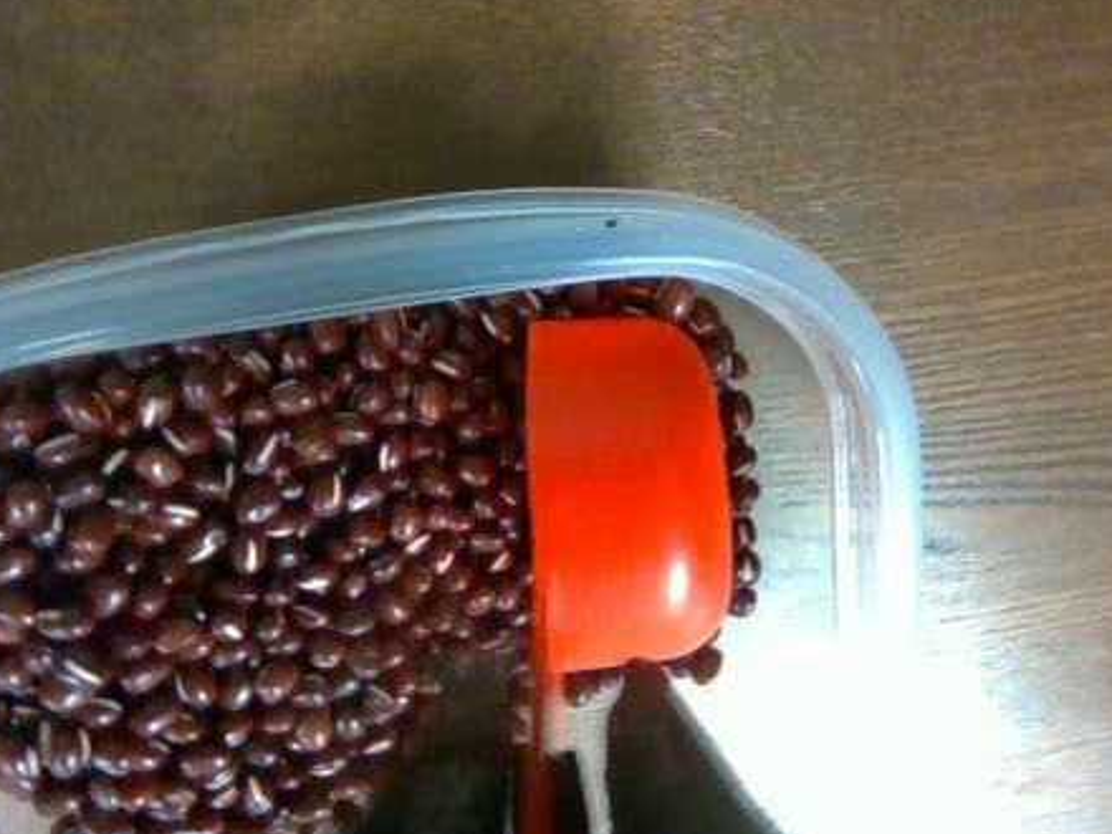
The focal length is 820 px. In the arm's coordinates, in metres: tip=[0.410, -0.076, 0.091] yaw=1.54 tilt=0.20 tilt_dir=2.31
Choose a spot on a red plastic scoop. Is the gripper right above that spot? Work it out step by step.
Red plastic scoop: pixel (622, 430)
Spot straight below the gripper: (527, 508)
Error right in the image ≈ 0.014 m
Error up in the image ≈ 0.018 m
Image right, in the arm's axes = (cos(yaw), sin(yaw)) = (cos(1.54), sin(1.54)) = (0.031, 1.000)
Image up, in the arm's axes = (-sin(yaw), cos(yaw)) = (-1.000, 0.031)
Move = error right * image right + error up * image up = 0.014 * (0.031, 1.000) + 0.018 * (-1.000, 0.031) = (-0.018, 0.015) m
Target = tip + move = (0.410, -0.076) + (-0.018, 0.015) = (0.392, -0.061) m
Length of the move = sqrt((-0.018)^2 + 0.015^2) = 0.023 m
Lined up (within 0.02 m)? 0.023 >= 0.02, so no
